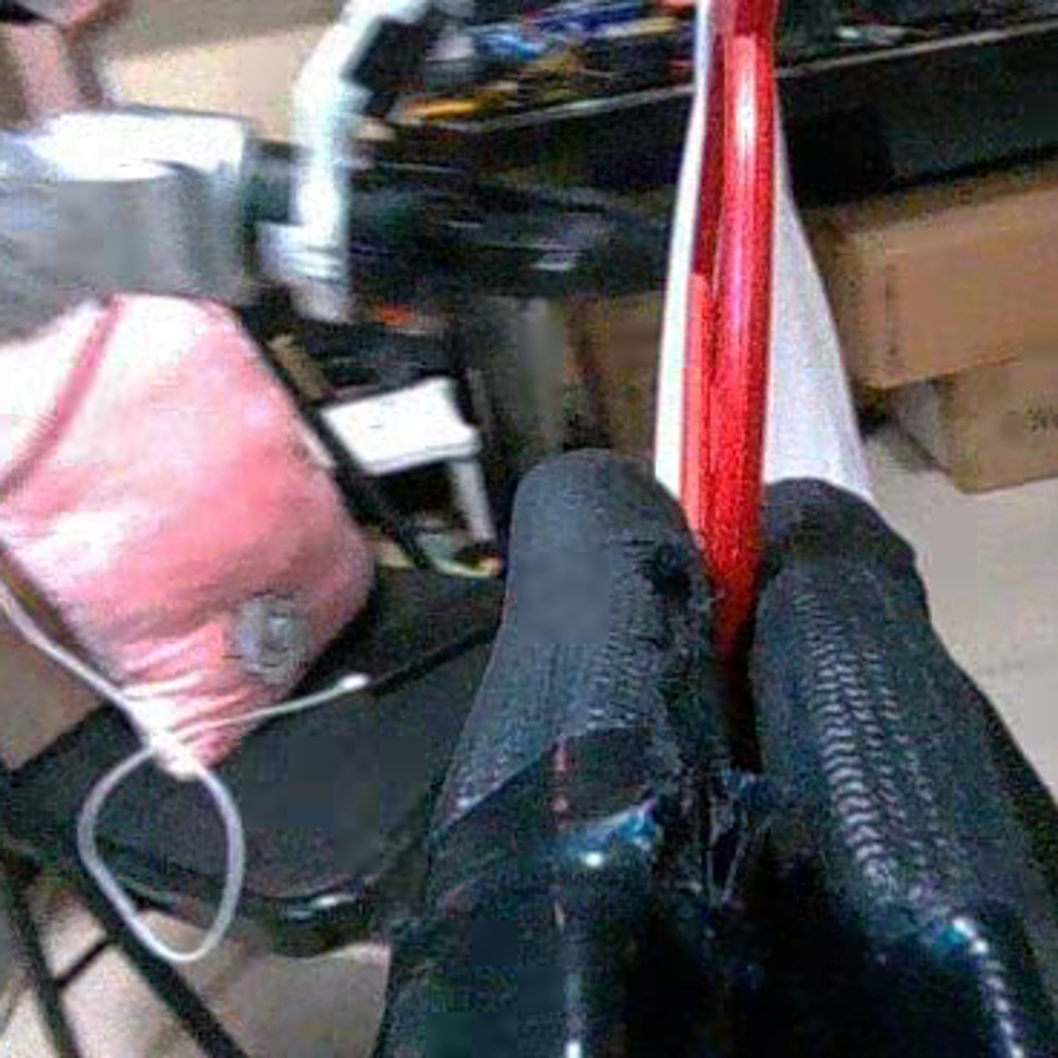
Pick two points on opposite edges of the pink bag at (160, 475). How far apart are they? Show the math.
Actual size ≈ 24.3 cm
Edges: (23, 569), (283, 393)
Apparent size = √((283 - 23)² + (569 - 393)²) = 314 px
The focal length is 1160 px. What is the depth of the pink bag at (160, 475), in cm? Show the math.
Depth = focal length × actual size / apparent size = 1160 × 24.3 / 314 = 89.8 cm
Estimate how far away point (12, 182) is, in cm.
34.5
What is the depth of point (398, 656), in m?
0.937
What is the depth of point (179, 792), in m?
0.844
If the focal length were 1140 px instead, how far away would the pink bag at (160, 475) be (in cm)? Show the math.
Depth = focal length × actual size / apparent size = 1140 × 24.3 / 314 = 88.2 cm
